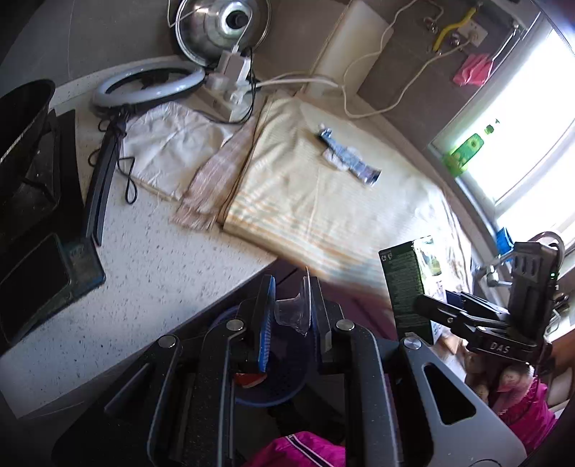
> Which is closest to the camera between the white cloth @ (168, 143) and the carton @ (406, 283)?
carton
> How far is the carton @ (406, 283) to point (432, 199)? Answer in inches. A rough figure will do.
18
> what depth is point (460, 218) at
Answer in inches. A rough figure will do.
24
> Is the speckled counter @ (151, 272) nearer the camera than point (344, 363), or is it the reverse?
point (344, 363)
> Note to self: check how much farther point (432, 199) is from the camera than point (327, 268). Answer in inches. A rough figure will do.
9
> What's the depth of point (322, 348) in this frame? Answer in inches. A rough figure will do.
3
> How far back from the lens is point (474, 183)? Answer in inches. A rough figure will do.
24
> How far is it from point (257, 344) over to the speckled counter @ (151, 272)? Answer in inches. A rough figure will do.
8
